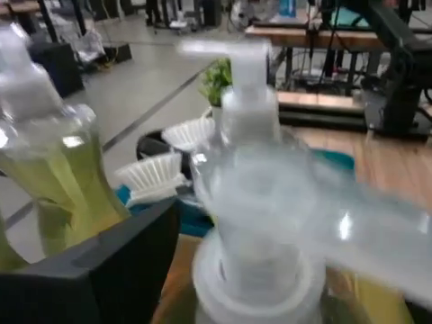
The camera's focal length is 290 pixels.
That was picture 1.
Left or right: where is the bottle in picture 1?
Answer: left
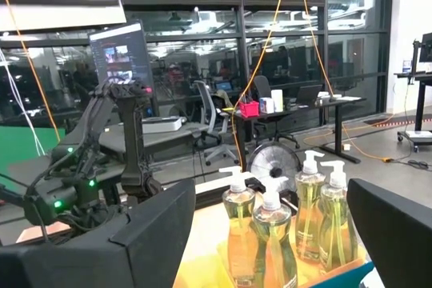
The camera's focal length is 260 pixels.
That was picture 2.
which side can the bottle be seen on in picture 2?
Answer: right
